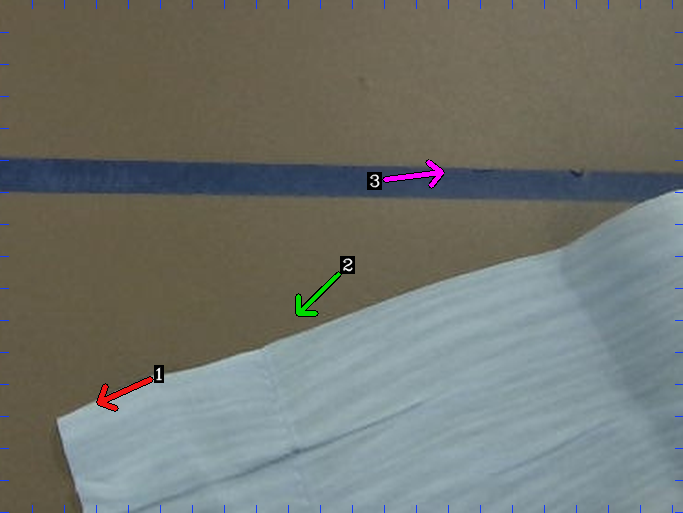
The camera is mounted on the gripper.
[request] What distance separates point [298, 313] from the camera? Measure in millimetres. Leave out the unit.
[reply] 210
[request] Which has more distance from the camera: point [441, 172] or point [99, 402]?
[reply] point [441, 172]
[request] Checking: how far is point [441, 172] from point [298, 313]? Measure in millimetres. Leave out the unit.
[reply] 60
